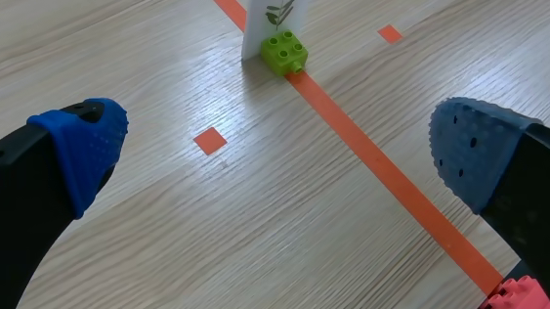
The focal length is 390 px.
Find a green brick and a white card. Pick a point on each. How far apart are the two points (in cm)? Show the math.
Green brick: at (285, 55), depth ≈ 34.3 cm
White card: at (278, 1), depth ≈ 31.3 cm
Offset in the image plane ≈ 4.1 cm
Depth offset = 34.3 - 31.3 = 3.0 cm
Straight-line distance = sqrt(offset in the image plane^2 + depth offset^2) = sqrt(4.1^2 + 3.0^2) = 5.1 cm
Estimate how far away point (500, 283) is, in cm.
26.7
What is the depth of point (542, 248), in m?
0.08
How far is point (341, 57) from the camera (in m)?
0.36
